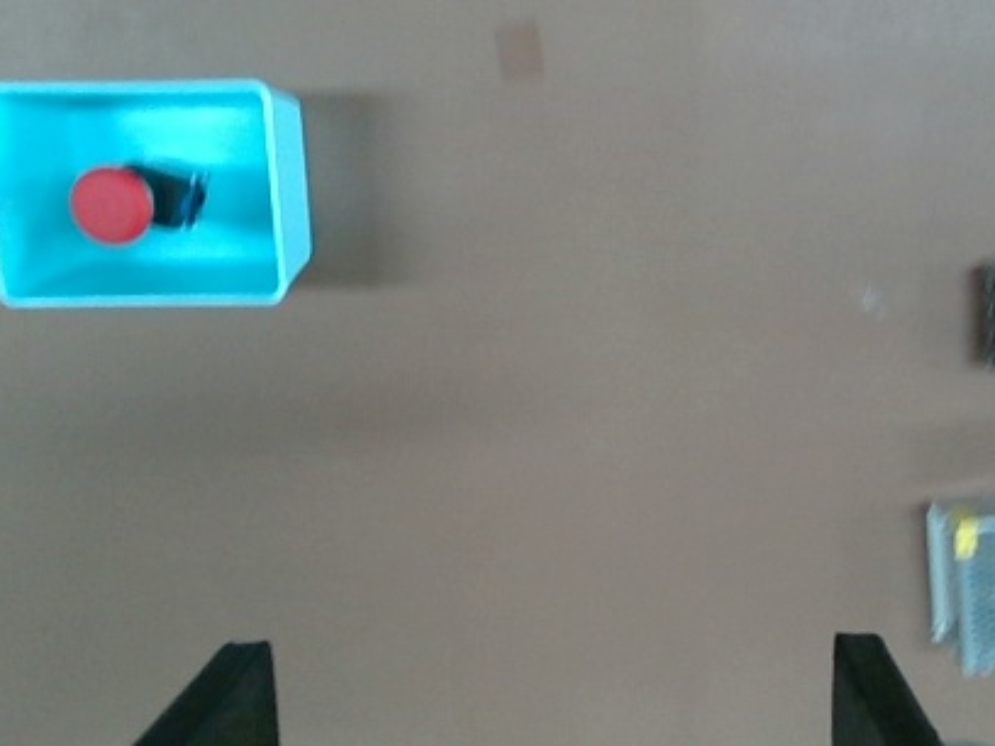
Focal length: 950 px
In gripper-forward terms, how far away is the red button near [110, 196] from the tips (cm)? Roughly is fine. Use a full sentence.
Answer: The fingertips would draw level with the red button near [110, 196] after a forward move of 30 cm.
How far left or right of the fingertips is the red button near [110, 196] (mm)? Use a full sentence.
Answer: The side-to-side move that centers the gripper on the red button near [110, 196] is 236 mm to the left.
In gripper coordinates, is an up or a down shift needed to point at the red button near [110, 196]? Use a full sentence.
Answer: For pointing at the red button near [110, 196], the required vertical shift in the gripper's own frame is up.
